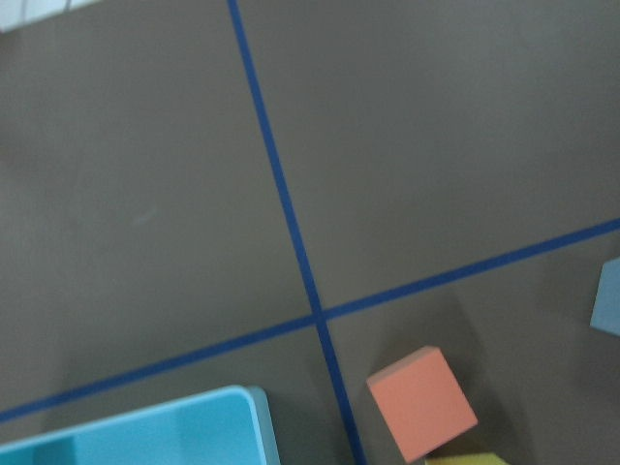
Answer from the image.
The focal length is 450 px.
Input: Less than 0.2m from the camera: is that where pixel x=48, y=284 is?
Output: No
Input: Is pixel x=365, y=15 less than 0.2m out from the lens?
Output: No
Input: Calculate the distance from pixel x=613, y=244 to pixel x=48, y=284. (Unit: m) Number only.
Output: 0.549
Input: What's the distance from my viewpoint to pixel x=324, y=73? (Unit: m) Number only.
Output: 0.475
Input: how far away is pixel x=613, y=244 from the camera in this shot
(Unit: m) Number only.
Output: 0.422
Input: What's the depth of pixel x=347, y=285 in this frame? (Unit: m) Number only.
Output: 0.430
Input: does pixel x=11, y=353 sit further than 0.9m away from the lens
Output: No
